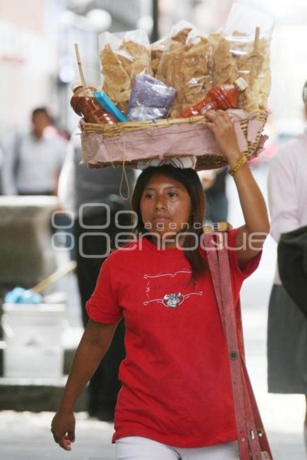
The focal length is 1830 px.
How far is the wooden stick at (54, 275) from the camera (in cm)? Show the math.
Edge pixels: (33, 291), (75, 262)
Real size ≈ 43.4 cm
Apparent size = √((75 − 33)² + (291 − 262)²) = 51 px
Distance from the camera = focal length × real size ÷ apparent size = 1830 × 43.4 ÷ 51 = 1557.3 cm
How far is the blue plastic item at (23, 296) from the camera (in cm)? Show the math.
Edge pixels: (4, 297), (42, 297)
Real size ≈ 27.6 cm
Apparent size = 42 − 4 = 38 px
Distance from the camera = focal length × real size ÷ apparent size = 1830 × 27.6 ÷ 38 = 1329.2 cm
